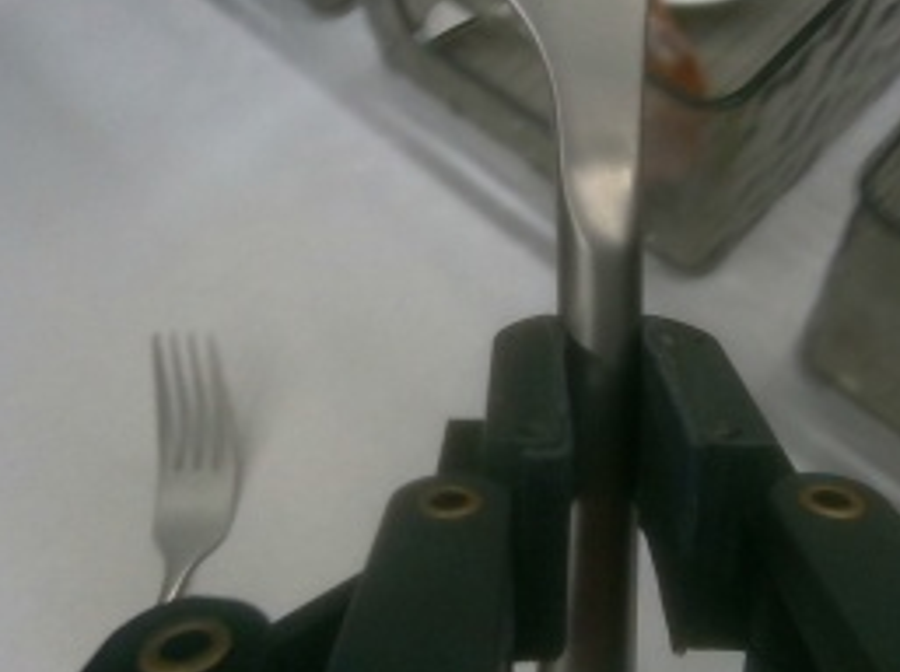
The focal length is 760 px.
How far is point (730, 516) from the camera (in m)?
0.073
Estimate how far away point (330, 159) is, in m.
0.265
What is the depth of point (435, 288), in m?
0.237
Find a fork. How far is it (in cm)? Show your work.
Position in the image: (194, 407)
Opposite edges: (157, 469), (238, 467)
Size in the image = √((238 - 157)² + (469 - 467)²) = 81 px
Real size ≈ 2.4 cm
Depth = focal length · real size / size in the image = 760 · 2.4 / 81 = 22.5 cm
